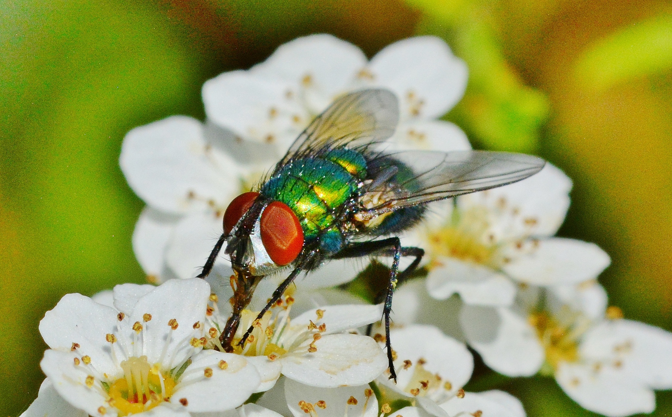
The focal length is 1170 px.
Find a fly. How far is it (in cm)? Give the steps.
Location: (346, 201)
Opposite edges: (201, 274), (540, 158)
Apparent size = √((540 − 201)² + (274 − 158)²) = 358 px
True size ≈ 1.1 cm
Depth = focal length × true size ÷ apparent size = 1170 × 1.1 ÷ 358 = 3.6 cm
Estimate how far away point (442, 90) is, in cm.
4.6
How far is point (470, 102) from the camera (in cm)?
5.0
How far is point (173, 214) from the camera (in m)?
0.043
